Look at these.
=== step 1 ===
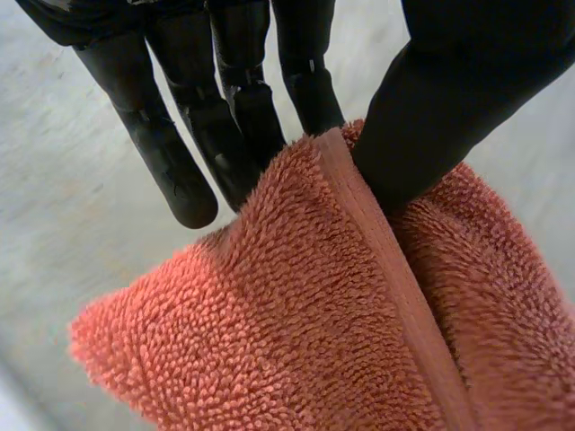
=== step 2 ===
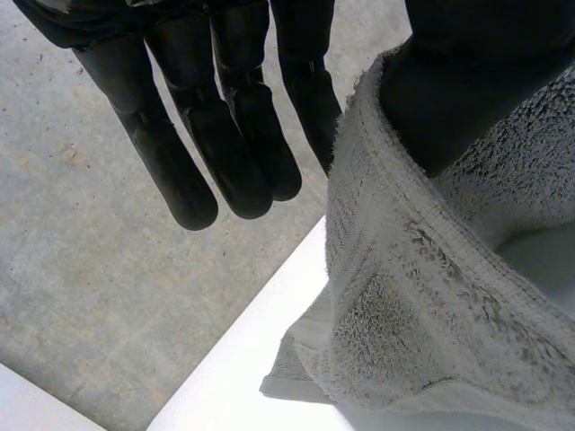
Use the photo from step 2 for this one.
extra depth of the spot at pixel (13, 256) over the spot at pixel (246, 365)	8.3 centimeters
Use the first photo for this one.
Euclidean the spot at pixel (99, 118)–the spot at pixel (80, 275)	29.4 centimeters
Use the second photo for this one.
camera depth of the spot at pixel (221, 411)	44.9 centimeters
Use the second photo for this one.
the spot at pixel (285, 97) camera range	68.9 centimeters
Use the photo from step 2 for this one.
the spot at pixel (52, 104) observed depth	57.8 centimeters
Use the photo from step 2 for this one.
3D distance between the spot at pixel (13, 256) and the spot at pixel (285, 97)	54.6 centimeters
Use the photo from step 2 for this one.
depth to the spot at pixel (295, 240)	70.2 centimeters
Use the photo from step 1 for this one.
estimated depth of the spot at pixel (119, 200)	60.9 centimeters
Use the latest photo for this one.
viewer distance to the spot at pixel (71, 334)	59.5 centimeters
